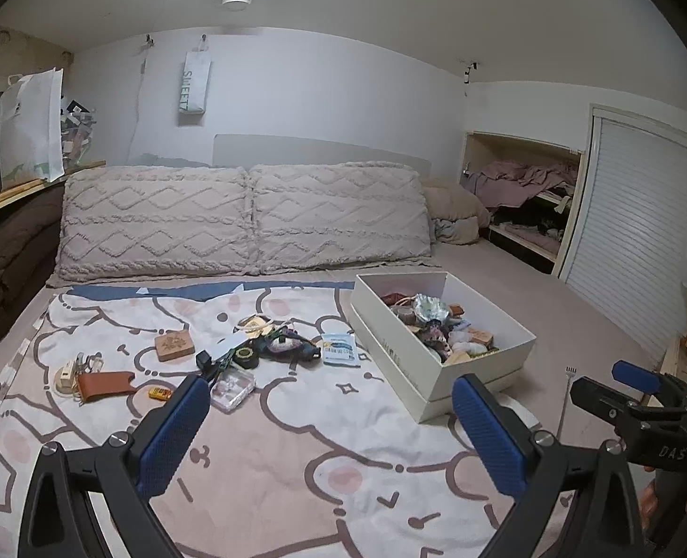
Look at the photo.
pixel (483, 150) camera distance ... 155.9 cm
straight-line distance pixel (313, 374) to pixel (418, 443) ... 21.0 cm
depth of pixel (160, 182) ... 72.7 cm
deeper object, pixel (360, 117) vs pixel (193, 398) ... pixel (360, 117)
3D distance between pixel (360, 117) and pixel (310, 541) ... 153.9 cm
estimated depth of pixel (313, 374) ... 46.9 cm
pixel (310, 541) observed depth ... 21.0 cm
